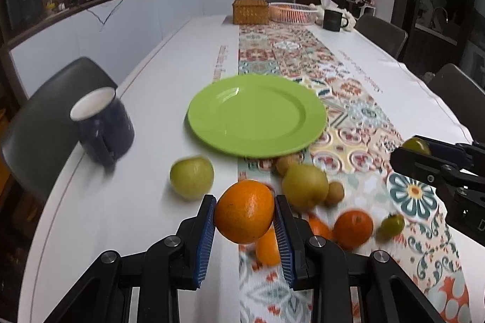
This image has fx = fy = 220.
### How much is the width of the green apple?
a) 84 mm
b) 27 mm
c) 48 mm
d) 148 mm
c)

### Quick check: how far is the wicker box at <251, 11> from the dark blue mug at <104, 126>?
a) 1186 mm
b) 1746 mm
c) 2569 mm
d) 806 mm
d)

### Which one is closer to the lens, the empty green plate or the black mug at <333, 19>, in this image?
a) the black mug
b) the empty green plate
b)

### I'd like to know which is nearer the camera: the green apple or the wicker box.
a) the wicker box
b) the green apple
b)

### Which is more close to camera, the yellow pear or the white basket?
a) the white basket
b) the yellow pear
b)

